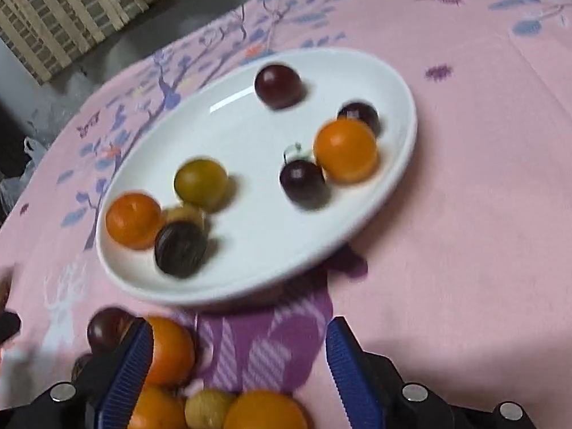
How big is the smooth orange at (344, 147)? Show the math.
Actual span ~ 3.8 cm
Opposite edges: (335, 119), (356, 182)
Apparent span = sqrt((356 - 335)**2 + (182 - 119)**2) = 66 px
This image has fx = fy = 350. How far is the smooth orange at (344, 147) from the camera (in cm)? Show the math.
Depth = focal length * actual span / apparent span = 350 * 3.8 / 66 = 20.2 cm
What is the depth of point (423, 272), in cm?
15.3
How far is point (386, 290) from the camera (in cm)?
16.0
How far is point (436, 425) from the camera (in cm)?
6.0
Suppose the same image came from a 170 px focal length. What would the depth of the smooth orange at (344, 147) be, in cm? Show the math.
Depth = focal length * actual span / apparent span = 170 * 3.8 / 66 = 9.8 cm
